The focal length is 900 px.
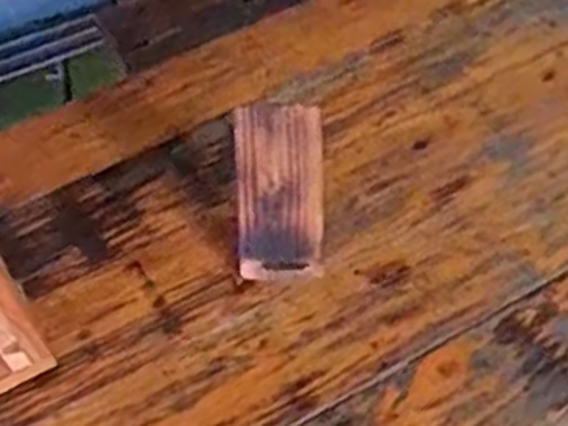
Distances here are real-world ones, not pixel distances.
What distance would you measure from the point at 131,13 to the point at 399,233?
0.848 meters

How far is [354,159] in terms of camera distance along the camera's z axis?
0.902 meters

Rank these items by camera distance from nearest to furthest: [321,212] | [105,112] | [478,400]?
[478,400]
[321,212]
[105,112]

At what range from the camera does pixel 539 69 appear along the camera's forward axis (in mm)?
976

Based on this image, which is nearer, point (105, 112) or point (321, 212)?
point (321, 212)

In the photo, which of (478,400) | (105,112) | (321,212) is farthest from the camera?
(105,112)

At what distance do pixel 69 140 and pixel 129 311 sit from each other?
222 mm

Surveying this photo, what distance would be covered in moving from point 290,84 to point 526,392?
419 mm

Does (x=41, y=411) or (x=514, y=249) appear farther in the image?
(x=514, y=249)

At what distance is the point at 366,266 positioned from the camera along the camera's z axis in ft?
2.665

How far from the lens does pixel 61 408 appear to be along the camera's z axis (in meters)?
0.736

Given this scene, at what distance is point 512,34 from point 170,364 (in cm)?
55.0

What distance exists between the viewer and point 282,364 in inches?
29.69

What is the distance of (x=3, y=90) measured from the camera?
4.945 ft

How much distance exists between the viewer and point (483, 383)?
739mm

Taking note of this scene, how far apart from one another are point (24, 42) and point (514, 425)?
1109 millimetres

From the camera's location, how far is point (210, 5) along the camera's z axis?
1584 millimetres

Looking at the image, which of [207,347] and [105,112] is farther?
[105,112]

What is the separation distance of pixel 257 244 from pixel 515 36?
16.62 inches

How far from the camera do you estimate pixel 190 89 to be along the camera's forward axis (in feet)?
3.187

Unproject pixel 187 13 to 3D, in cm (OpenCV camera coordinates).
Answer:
(-17.0, -35.2, 157.5)

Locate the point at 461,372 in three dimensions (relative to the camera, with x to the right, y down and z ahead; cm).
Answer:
(14.6, 13.1, 74.7)

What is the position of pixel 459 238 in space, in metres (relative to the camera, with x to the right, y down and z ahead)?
(0.162, 0.023, 0.832)
